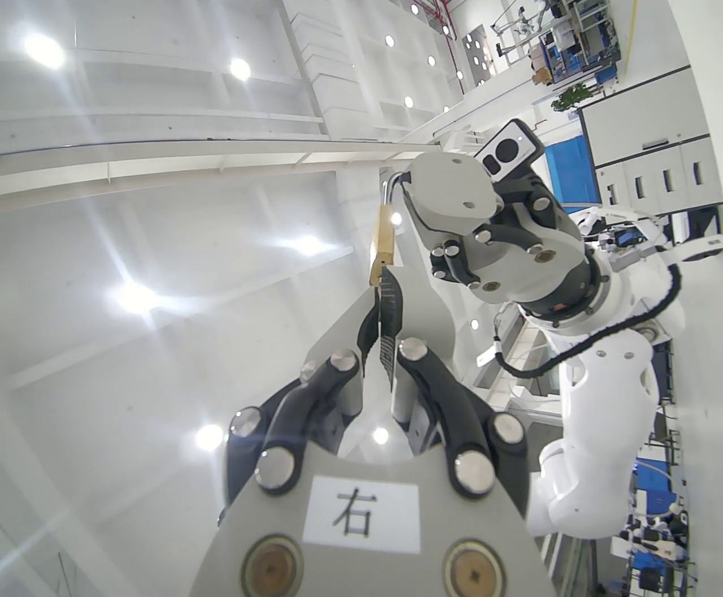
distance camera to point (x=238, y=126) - 110 in
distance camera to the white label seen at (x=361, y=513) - 2 in
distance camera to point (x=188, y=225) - 96 in
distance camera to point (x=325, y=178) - 137 in
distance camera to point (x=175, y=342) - 90 in
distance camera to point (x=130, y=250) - 83 in
